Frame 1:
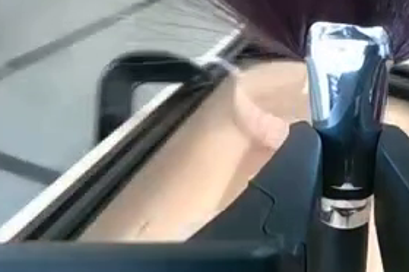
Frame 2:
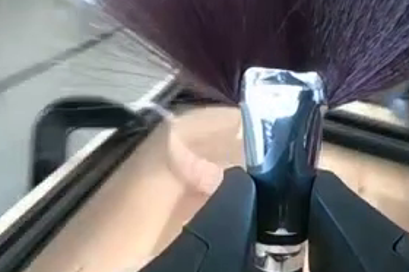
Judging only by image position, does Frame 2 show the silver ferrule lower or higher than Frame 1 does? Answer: Lower
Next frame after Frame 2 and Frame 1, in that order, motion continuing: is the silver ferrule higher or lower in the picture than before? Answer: Higher
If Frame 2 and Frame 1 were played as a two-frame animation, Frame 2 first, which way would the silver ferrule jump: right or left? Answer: Right
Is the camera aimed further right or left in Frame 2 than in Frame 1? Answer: Right
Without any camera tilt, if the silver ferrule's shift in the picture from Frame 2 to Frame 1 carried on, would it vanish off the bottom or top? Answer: Top
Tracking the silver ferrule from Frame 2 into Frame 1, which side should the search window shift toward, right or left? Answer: Right
